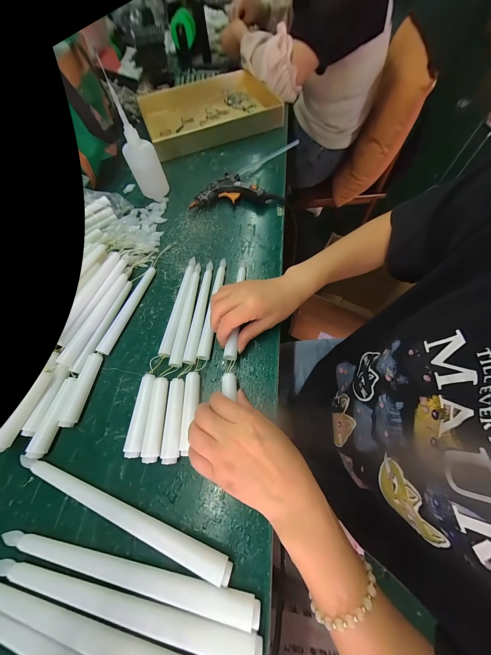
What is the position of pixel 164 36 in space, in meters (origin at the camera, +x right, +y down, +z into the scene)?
(-0.239, -0.862, 0.644)

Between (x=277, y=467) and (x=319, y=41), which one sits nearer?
(x=277, y=467)

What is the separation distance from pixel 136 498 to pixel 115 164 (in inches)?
25.18

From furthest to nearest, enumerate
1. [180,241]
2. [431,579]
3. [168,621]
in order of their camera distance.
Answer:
[180,241] → [431,579] → [168,621]

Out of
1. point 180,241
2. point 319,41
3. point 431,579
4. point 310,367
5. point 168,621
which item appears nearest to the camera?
point 168,621

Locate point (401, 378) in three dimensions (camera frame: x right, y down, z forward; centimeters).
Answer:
(17.6, 5.7, 24.5)

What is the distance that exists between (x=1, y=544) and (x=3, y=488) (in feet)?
0.165

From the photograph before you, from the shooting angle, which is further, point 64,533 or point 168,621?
point 64,533

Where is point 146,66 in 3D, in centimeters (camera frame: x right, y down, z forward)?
(-26.8, -70.9, 59.0)

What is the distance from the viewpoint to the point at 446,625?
18.2 centimetres

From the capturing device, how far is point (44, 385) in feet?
0.855

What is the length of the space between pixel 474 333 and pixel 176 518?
1.040 ft

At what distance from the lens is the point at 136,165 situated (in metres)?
0.384

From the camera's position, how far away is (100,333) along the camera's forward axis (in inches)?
11.71

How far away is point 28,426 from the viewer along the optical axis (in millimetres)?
246

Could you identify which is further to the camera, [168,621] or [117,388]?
[117,388]

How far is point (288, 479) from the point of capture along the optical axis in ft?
0.604

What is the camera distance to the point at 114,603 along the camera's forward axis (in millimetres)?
188

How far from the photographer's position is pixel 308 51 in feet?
1.654

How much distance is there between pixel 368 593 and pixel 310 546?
0.051 meters

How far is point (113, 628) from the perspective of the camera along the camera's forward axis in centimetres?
18.0

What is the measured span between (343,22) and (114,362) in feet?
3.222

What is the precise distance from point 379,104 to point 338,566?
1.323 m
